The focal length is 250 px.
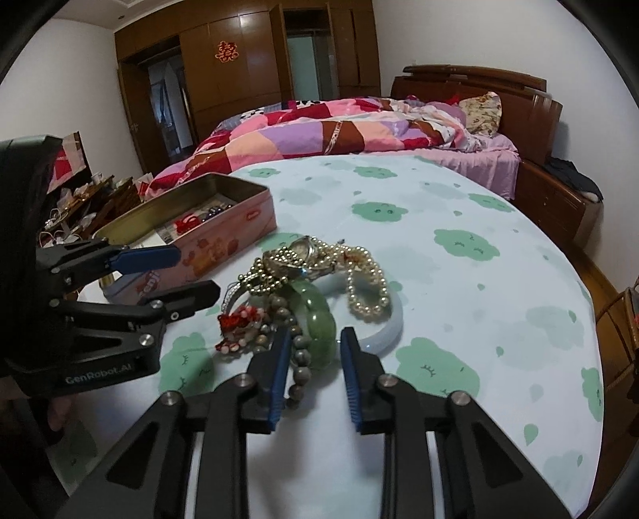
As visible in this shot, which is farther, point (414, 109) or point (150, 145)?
point (150, 145)

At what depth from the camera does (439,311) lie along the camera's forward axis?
0.16 m

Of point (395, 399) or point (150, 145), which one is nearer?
point (395, 399)

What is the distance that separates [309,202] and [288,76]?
10.069 ft

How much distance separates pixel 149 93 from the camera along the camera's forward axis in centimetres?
239.6

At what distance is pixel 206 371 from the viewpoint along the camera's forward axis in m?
0.14

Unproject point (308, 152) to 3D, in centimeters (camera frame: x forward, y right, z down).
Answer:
(89.1, -1.3, -47.7)

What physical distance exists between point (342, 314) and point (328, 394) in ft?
0.20

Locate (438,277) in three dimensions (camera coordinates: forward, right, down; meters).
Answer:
(0.184, 0.105, 0.004)

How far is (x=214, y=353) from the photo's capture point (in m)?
0.16

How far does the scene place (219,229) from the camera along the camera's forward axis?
21.6 cm

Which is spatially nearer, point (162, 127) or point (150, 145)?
point (150, 145)

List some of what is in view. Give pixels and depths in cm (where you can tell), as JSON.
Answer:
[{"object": "green bangle", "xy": [320, 323]}, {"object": "brown bead string", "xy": [300, 359]}, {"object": "small red-and-white charm", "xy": [236, 323], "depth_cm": 15.0}, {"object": "pale bluish bangle", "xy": [387, 331]}, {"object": "watch", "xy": [304, 250], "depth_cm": 20.4}]

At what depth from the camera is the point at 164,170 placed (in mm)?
862

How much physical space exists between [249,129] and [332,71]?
8.232ft

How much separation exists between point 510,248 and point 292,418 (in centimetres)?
25.2

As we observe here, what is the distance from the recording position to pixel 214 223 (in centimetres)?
20.9

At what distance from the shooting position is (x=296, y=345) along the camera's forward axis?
126 mm
